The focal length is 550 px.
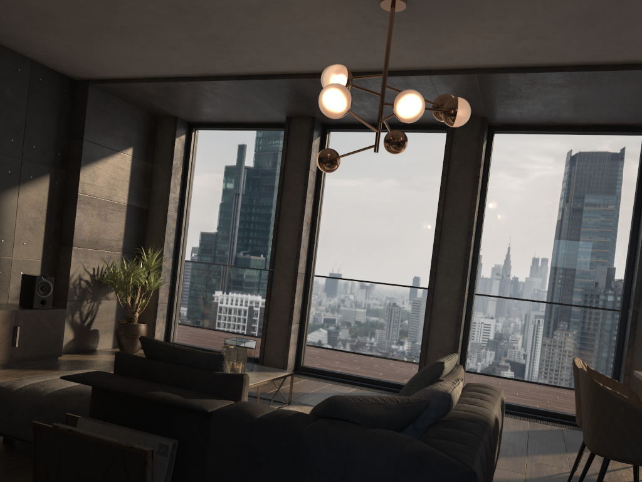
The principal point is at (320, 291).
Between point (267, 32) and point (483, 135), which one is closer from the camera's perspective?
point (267, 32)

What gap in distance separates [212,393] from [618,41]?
363cm

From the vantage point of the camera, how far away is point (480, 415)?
9.33 ft

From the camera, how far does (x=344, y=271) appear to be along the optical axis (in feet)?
21.5

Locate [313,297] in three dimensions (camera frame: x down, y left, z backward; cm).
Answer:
(7, 9, -668)

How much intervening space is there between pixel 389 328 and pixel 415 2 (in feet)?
11.7

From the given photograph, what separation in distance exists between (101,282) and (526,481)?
5.15m

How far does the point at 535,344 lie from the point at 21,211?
5.51 meters

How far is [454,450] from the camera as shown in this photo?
2.16 m

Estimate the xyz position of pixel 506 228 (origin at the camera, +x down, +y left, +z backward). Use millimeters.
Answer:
(-676, -1975, -5883)

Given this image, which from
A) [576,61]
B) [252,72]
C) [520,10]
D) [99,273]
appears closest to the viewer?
[520,10]

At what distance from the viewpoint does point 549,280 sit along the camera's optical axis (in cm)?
572

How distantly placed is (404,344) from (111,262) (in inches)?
144

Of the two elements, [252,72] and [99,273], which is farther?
[99,273]

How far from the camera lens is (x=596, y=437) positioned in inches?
121

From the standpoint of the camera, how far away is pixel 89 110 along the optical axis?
6.17 metres

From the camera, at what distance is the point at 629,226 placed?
17.9ft

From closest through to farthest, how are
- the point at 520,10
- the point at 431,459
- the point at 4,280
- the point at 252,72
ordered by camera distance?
the point at 431,459, the point at 520,10, the point at 252,72, the point at 4,280

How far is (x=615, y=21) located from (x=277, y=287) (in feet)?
13.8

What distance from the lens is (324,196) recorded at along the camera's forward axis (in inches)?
262

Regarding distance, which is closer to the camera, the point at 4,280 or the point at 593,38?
the point at 593,38

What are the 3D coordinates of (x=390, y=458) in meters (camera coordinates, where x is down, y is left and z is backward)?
(0.63, -0.26, -2.09)

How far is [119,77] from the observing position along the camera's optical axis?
5.91 m
